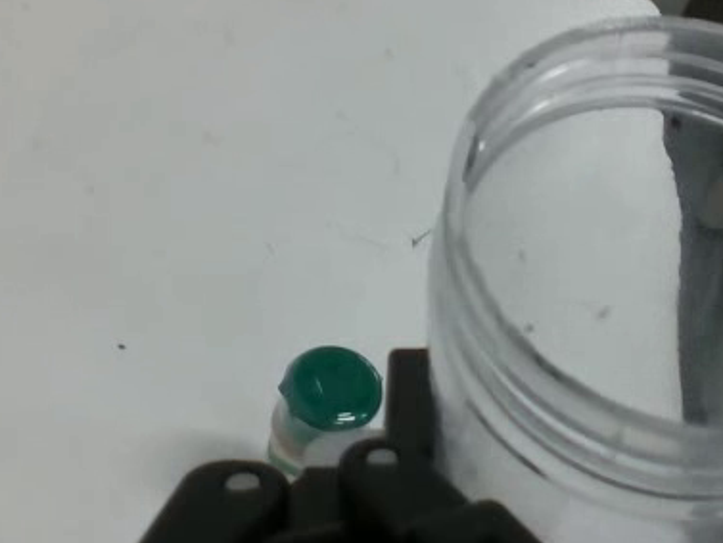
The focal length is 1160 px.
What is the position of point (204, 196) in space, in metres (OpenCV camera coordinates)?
(-0.082, -0.039, 0.608)

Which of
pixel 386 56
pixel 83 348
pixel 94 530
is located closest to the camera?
pixel 94 530

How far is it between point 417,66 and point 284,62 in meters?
0.080

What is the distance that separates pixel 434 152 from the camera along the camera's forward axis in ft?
2.154

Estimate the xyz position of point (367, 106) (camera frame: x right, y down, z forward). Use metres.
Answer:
(0.003, -0.096, 0.671)

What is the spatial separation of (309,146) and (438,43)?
12.7 cm

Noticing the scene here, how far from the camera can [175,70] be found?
66.2cm

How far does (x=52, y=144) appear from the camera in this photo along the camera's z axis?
2.007 feet

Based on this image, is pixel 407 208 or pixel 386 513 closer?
pixel 386 513

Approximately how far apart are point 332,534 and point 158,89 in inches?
21.19

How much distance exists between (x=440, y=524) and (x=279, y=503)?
2.7 centimetres

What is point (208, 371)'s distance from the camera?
543 millimetres

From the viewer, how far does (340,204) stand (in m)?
0.620

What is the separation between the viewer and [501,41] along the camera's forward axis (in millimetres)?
727

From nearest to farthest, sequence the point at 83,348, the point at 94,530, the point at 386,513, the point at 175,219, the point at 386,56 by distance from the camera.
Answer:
the point at 386,513 < the point at 94,530 < the point at 83,348 < the point at 175,219 < the point at 386,56

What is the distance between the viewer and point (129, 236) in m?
0.584

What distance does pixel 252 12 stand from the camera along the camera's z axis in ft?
2.310

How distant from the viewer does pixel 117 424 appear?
519 mm

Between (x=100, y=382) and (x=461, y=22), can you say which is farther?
(x=461, y=22)

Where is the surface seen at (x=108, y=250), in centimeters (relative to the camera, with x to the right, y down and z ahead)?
(-12.4, -1.0, 57.6)

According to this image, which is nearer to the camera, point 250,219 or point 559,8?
point 250,219

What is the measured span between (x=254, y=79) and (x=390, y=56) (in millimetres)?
87

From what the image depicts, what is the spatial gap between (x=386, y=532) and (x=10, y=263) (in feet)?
1.526
